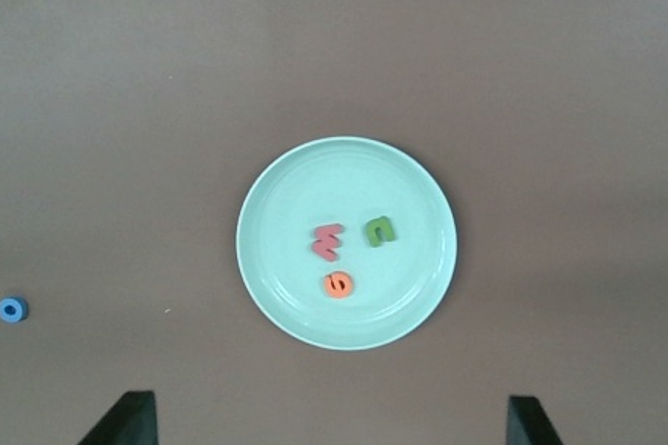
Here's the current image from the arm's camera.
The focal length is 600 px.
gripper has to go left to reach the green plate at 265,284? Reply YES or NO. YES
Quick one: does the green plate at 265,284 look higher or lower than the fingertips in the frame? higher
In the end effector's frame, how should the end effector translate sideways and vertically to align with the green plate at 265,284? left by 8.9 centimetres; down by 7.1 centimetres
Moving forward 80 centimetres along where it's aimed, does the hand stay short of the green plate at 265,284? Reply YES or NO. NO
